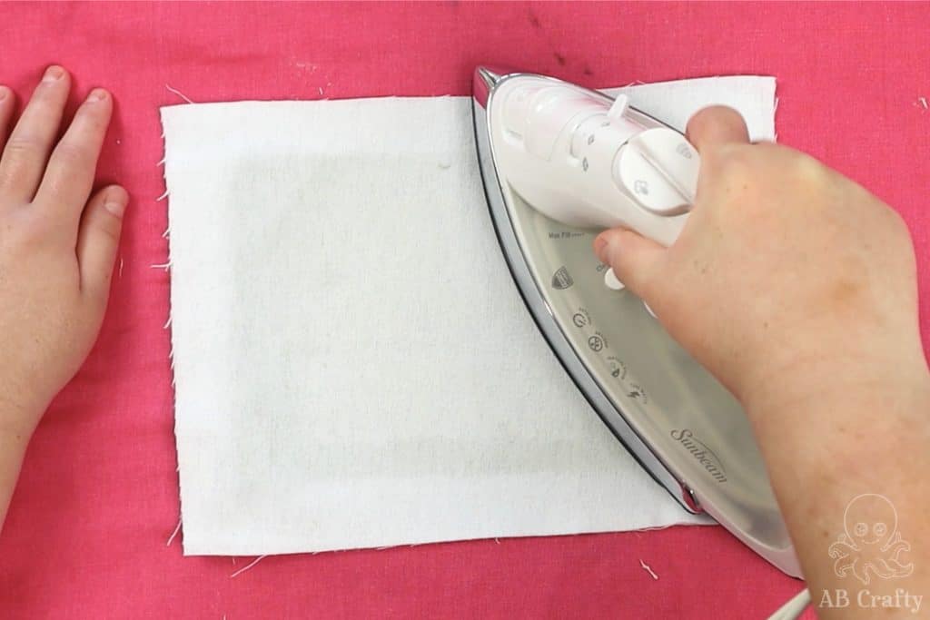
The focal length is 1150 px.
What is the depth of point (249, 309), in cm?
53.1
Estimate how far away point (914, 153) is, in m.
0.55
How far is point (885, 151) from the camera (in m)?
0.55
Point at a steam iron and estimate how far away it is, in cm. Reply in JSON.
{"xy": [591, 312], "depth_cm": 50.2}
